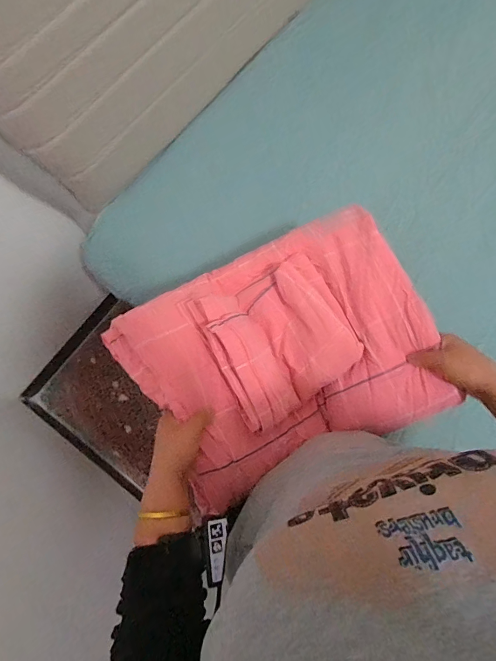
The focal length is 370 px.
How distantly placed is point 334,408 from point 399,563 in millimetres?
350

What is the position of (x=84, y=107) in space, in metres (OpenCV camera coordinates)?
(-0.333, -0.454, 0.756)

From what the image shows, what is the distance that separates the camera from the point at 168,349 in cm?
51.1

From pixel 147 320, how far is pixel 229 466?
234 millimetres

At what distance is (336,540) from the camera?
233 mm

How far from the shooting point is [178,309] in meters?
0.550

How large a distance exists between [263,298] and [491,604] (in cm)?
45.8

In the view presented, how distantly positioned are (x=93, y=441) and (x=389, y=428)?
3.439 feet

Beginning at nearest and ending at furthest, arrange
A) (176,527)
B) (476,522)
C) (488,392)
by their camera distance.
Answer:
(476,522) → (176,527) → (488,392)

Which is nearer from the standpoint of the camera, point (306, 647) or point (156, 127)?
point (306, 647)

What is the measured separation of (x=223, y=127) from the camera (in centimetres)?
89.9

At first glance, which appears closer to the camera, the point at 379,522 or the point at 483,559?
the point at 483,559

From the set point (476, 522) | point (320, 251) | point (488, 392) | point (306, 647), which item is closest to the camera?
point (306, 647)

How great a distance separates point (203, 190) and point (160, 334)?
1.766ft

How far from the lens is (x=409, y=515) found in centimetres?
23.5

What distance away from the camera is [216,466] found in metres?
0.489

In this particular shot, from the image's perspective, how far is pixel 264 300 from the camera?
593 mm

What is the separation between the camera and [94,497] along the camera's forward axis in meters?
1.054

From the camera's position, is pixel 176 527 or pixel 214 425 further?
pixel 214 425

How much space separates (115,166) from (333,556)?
88.3 centimetres

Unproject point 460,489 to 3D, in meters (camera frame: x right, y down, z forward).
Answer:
(0.138, 0.103, 0.241)

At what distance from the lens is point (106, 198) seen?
85.9cm

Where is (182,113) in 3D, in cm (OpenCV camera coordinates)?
(-15.8, -52.4, 89.3)
